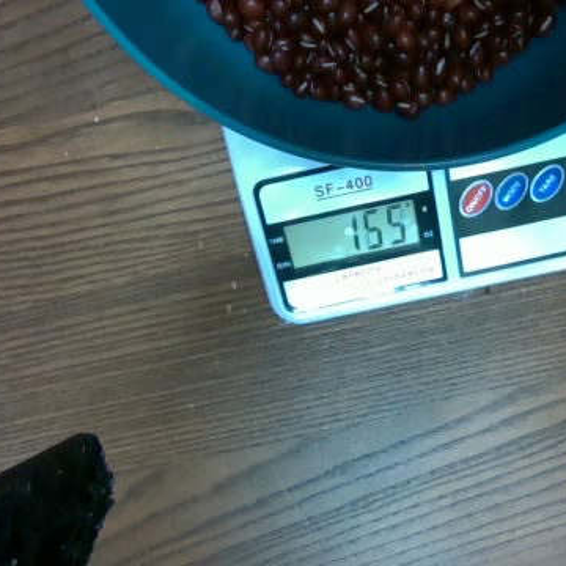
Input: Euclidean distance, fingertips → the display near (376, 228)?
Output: 0.123 meters
